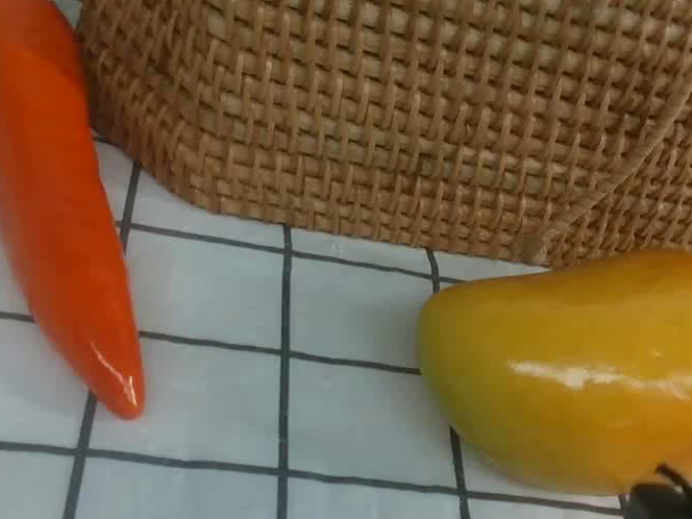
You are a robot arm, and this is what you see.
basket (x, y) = 498,82
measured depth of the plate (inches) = Not found
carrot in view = Yes
